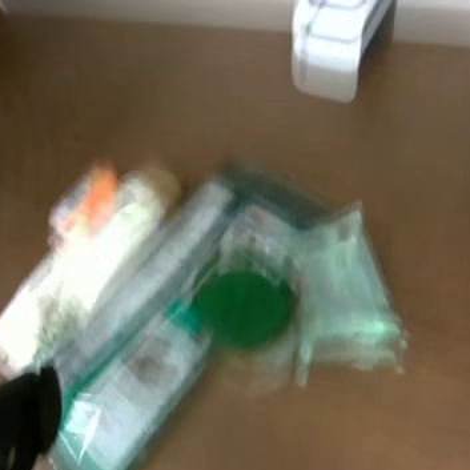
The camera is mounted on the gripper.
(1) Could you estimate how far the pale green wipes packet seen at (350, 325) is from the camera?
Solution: 11.8 inches
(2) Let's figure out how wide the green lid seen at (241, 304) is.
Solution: 2.5 inches
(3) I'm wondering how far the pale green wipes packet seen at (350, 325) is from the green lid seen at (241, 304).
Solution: 3.1 inches
